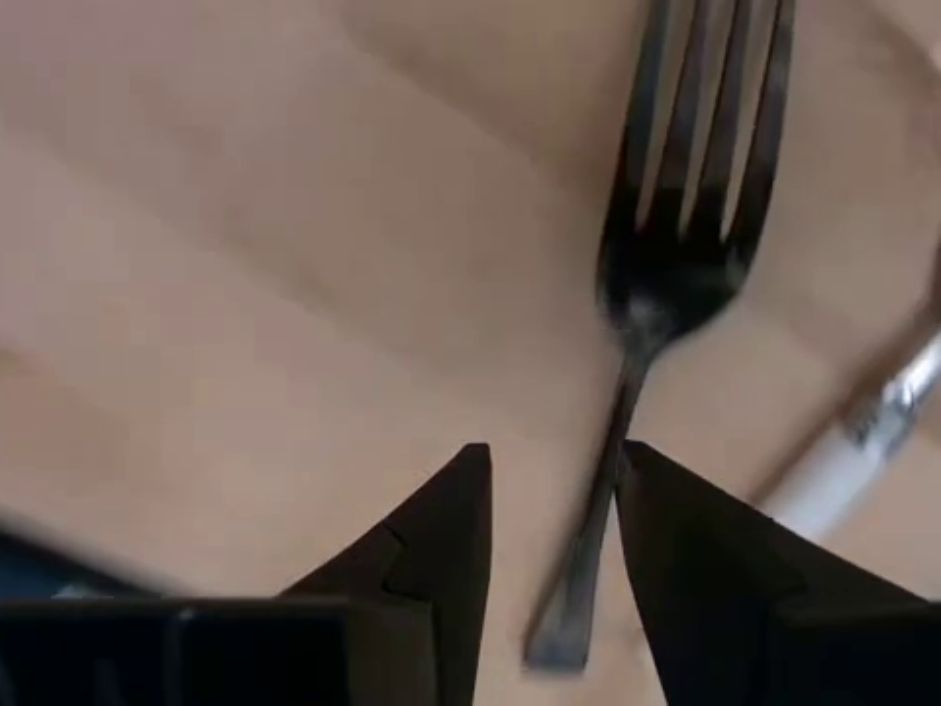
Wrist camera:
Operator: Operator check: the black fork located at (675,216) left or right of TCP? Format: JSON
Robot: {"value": "right"}
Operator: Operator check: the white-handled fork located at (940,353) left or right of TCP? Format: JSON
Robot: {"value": "right"}
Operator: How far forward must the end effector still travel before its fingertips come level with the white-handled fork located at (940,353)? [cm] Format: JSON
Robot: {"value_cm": 1.3}
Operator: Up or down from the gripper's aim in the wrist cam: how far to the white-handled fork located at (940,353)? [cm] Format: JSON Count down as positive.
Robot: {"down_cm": -1.6}
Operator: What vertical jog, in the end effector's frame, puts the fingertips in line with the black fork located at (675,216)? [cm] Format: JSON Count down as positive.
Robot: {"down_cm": -4.1}
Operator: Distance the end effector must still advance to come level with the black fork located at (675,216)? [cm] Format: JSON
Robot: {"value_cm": 0.8}
